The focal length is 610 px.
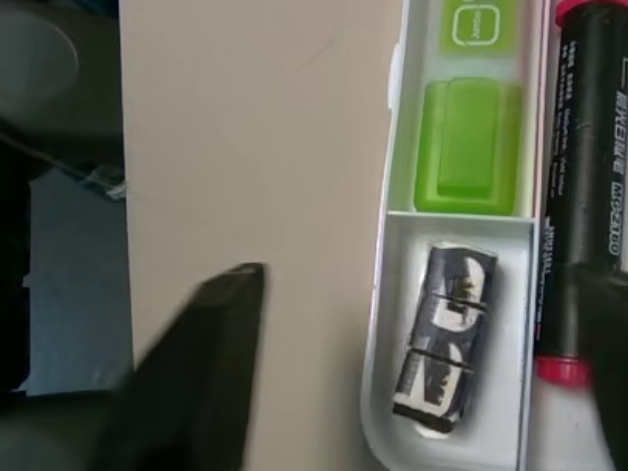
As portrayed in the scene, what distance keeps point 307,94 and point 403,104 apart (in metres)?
0.031

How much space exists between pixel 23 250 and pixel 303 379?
0.276 meters

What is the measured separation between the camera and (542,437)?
0.136 meters

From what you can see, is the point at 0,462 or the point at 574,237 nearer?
the point at 574,237

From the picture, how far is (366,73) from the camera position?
173 mm

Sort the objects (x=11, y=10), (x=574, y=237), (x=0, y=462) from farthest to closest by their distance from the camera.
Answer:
(x=11, y=10) → (x=0, y=462) → (x=574, y=237)

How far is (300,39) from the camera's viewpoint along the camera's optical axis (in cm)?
18.1

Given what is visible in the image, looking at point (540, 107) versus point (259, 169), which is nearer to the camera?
point (540, 107)

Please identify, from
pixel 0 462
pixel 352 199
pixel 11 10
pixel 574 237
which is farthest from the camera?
pixel 11 10

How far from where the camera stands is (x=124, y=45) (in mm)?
198

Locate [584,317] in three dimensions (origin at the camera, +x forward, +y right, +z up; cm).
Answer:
(11.1, 5.1, -1.6)

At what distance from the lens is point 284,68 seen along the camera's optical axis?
0.591 ft

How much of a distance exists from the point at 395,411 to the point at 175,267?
0.075 metres

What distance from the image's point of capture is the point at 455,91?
150 mm

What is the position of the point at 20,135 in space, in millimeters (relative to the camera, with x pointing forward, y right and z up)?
(369, -169, 58)

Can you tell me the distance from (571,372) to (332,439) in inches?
2.42

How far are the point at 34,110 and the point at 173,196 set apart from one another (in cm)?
22.8

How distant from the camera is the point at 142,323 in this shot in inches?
6.87

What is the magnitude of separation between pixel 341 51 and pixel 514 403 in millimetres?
107

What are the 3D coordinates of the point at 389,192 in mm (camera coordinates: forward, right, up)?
(153, 19, 11)

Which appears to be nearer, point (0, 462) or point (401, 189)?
point (401, 189)

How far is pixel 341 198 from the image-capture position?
16.7 centimetres

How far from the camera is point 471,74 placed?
5.89 inches
